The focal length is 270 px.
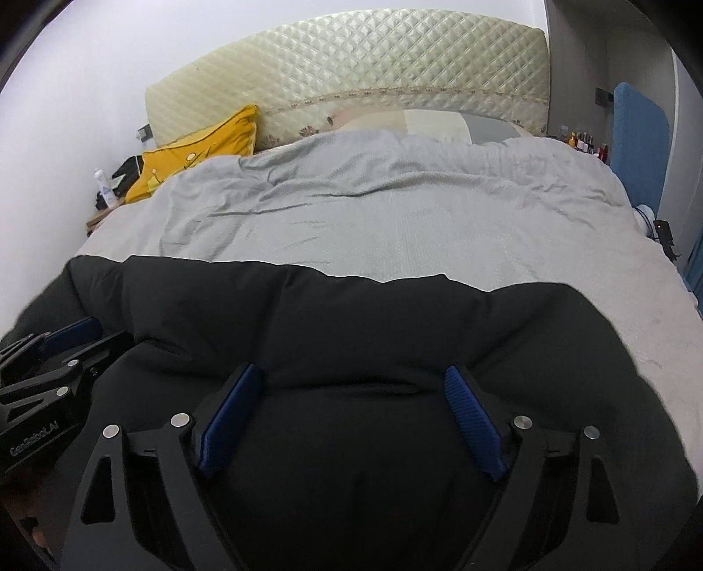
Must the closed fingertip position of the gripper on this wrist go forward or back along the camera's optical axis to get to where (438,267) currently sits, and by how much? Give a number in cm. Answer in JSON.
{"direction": "forward", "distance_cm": 18.6}

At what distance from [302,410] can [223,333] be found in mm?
50

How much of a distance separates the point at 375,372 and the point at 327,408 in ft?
0.079

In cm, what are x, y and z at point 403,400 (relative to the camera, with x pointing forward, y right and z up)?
(10.1, 2.1, -4.3)

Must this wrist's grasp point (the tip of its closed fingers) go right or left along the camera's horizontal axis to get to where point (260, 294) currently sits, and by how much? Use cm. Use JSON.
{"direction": "left", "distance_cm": 4.2}

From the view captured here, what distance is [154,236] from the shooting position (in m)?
0.451

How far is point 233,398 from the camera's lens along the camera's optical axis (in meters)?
0.082

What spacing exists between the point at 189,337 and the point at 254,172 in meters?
0.516

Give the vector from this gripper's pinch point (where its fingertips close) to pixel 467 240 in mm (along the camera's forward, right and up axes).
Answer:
(214, 160, 108)

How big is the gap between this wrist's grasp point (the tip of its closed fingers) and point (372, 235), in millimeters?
279

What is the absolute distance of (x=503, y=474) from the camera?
51 millimetres

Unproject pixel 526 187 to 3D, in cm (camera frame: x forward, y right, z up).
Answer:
(41.4, 34.1, 20.4)

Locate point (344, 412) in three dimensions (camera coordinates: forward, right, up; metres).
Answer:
(0.096, -0.002, -0.046)

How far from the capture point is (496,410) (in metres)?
0.072

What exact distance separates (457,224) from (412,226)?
0.068 m

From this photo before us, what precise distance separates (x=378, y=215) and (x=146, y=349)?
37.3 centimetres

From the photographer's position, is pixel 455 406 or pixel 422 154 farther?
pixel 422 154

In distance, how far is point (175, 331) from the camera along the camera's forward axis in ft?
0.353

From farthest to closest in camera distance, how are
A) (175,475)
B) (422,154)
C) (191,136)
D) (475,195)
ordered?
(191,136) > (422,154) > (475,195) > (175,475)

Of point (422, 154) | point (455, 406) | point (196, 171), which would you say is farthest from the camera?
point (196, 171)

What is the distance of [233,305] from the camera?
0.383 feet

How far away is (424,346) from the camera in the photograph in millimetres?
107

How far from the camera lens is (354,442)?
3.35 inches

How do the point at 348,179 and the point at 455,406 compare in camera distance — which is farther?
the point at 348,179

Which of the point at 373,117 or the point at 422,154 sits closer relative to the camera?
the point at 422,154

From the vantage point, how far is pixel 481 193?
1.372 feet

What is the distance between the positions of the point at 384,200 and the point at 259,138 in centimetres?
78.9
